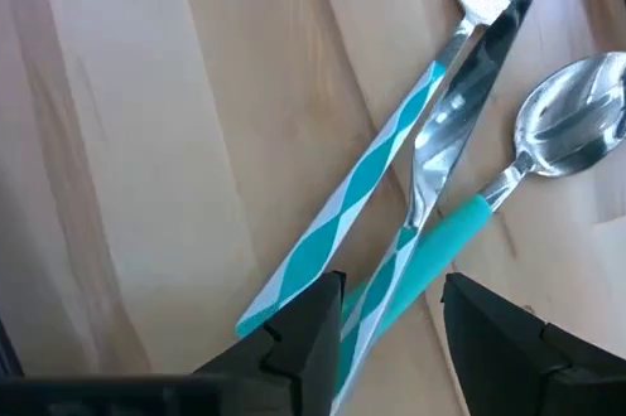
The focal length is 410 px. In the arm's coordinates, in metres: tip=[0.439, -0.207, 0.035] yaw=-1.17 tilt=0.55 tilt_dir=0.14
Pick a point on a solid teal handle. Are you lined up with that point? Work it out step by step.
Solid teal handle: at (434, 254)
Where the gripper would land: (385, 295)
Error right in the image ≈ 0.019 m
Error up in the image ≈ 0.014 m
Image right, in the arm's axes = (cos(yaw), sin(yaw)) = (cos(-1.17), sin(-1.17)) = (0.390, -0.921)
Image up, in the arm's axes = (-sin(yaw), cos(yaw)) = (0.921, 0.390)
Move = error right · image right + error up · image up = 0.019 · (0.390, -0.921) + 0.014 · (0.921, 0.390) = (0.020, -0.012) m
Goal = tip + move = (0.439, -0.207) + (0.020, -0.012) = (0.459, -0.219) m
Distance to move = √(0.020² + (-0.012)²) = 0.023 m
Lined up (within 0.02 m)? 0.023 ≥ 0.02, so no
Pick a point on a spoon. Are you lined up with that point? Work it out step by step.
Spoon: at (579, 104)
Where the gripper would land: (385, 295)
Error right in the image ≈ 0.074 m
Error up in the image ≈ 0.071 m
Image right, in the arm's axes = (cos(yaw), sin(yaw)) = (cos(-1.17), sin(-1.17)) = (0.390, -0.921)
Image up, in the arm's axes = (-sin(yaw), cos(yaw)) = (0.921, 0.390)
Move = error right · image right + error up · image up = 0.074 · (0.390, -0.921) + 0.071 · (0.921, 0.390) = (0.094, -0.040) m
Goal = tip + move = (0.439, -0.207) + (0.094, -0.040) = (0.533, -0.247) m
Distance to move = √(0.094² + (-0.040)²) = 0.102 m
Lined up (within 0.02 m)? 0.102 ≥ 0.02, so no
